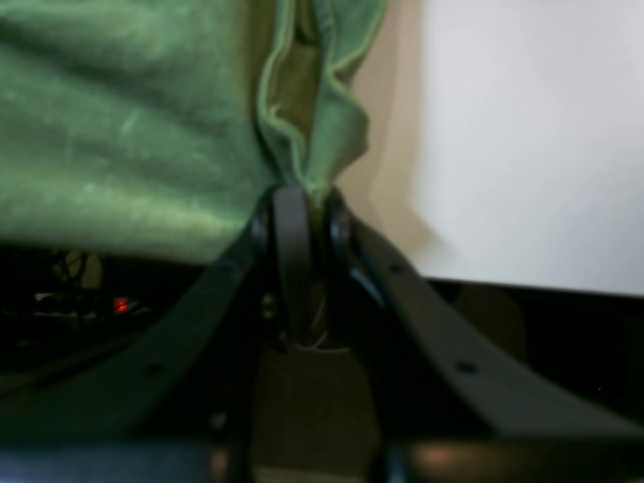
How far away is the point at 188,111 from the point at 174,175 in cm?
2.1

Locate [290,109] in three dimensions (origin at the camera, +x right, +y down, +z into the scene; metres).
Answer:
(-0.010, -0.042, 0.118)

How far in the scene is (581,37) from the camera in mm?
125

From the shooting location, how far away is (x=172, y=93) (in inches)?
4.57

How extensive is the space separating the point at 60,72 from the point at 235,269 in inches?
3.75

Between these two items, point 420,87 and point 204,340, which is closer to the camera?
point 204,340

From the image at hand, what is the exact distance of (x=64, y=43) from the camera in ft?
0.372

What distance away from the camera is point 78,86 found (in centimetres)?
11.8

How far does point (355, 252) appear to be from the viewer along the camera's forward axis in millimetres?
93

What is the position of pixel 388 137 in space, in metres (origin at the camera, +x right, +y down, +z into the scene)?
(0.022, -0.034, 0.122)

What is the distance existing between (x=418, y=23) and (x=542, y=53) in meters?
0.043

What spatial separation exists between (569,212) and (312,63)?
0.320 ft

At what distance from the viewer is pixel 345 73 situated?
0.380ft

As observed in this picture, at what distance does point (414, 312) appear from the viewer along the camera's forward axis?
2.74 inches

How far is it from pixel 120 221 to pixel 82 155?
0.026 m

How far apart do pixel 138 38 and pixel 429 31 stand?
0.094 meters

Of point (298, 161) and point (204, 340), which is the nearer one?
point (204, 340)

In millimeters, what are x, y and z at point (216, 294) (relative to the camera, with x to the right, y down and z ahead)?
(-22, 11, 76)

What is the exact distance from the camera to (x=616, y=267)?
123 millimetres

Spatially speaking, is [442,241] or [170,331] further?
[442,241]

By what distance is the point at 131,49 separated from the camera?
11.3cm
